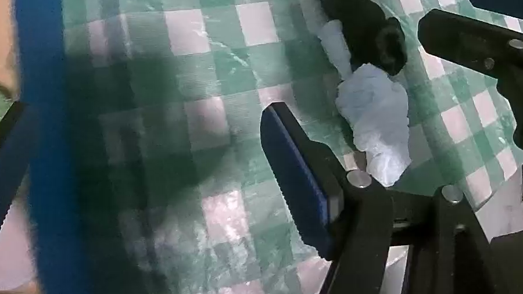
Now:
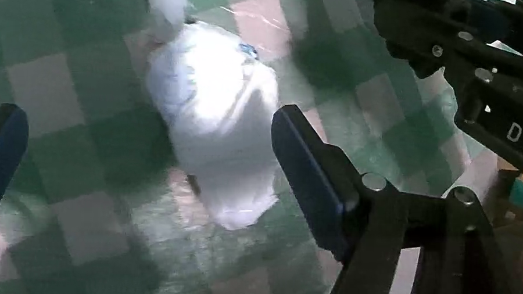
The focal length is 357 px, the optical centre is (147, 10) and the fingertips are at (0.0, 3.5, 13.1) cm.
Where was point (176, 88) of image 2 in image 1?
[362, 97]
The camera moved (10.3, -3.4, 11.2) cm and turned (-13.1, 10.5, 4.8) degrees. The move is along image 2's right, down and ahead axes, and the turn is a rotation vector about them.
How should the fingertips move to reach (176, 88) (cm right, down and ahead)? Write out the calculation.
Same point in image 1: (362, 97)
Lens distortion: too large to triangulate
Estimated depth ≈ 13.9 cm
Right of the camera = (x - centre x) * depth / focal length = (176 - 147) * 13.9 / 357 = 1.1 cm
Down from the camera = (y - centre y) * depth / focal length = (88 - 10) * 13.9 / 357 = 3.0 cm
From the fingertips = (right, down, depth) - fingertips = (1.1, 3.0, 13.9) - (0.0, 3.5, 13.1) = (1.1, -0.5, 0.8) cm
Would the fingertips close on that exact spot? maybe
